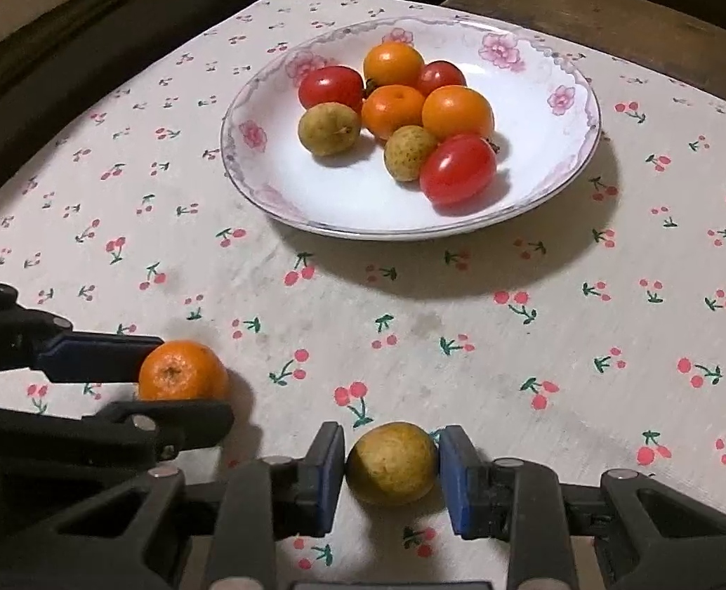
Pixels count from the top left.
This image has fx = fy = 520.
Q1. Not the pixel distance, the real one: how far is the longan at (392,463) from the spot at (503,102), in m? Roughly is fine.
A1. Around 0.21 m, point to point.

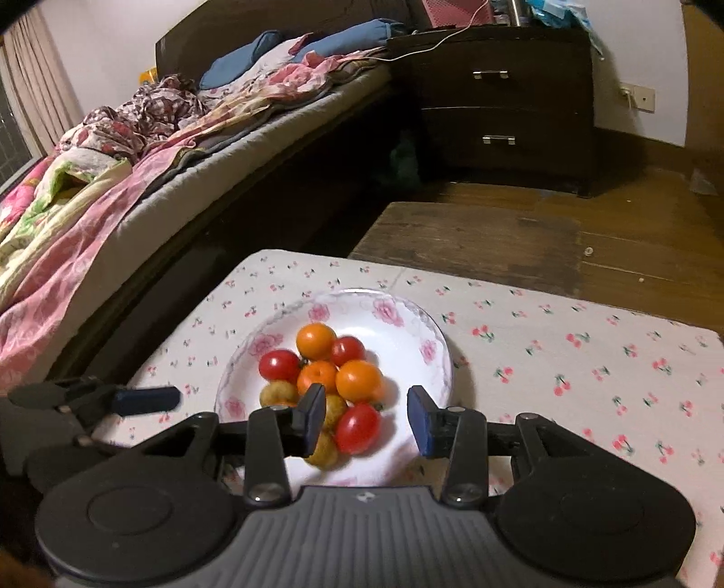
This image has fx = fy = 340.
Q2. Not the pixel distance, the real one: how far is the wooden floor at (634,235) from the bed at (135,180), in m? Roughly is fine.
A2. Around 1.06 m, point to point.

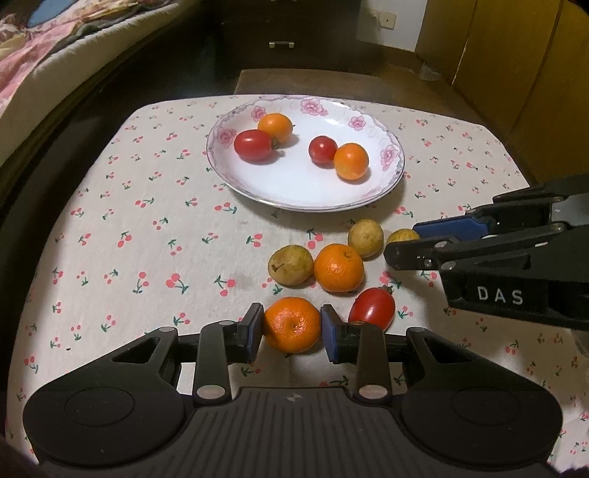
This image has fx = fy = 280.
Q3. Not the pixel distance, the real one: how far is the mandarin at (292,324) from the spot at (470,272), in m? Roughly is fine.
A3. Around 0.09 m, point to point.

